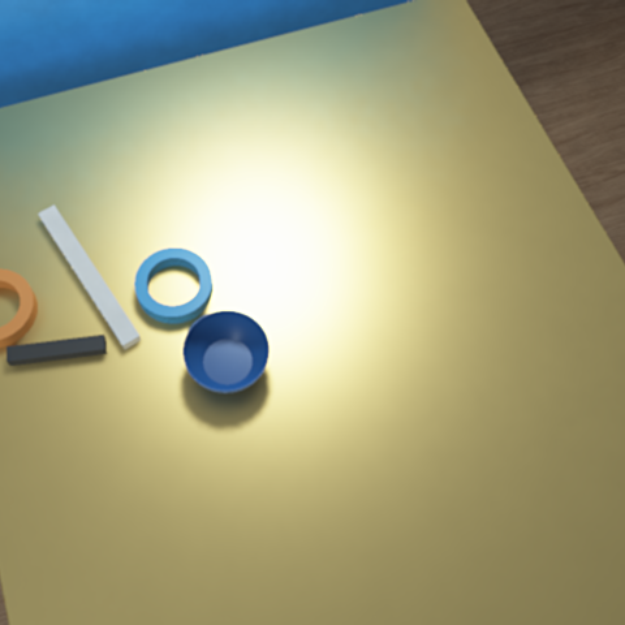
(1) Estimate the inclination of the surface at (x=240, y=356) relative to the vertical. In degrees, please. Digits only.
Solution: 90
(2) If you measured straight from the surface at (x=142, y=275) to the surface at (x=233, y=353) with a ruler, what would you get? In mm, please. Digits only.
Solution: 173
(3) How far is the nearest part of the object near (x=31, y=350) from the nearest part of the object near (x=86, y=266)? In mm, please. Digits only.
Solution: 14
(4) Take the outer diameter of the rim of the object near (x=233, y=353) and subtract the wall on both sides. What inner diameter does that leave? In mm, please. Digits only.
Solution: 114
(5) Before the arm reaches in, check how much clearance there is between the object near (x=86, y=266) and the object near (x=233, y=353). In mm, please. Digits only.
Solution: 72
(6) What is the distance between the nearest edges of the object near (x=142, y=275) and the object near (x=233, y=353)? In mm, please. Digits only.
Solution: 28
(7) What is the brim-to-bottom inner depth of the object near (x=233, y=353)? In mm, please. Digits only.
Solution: 45
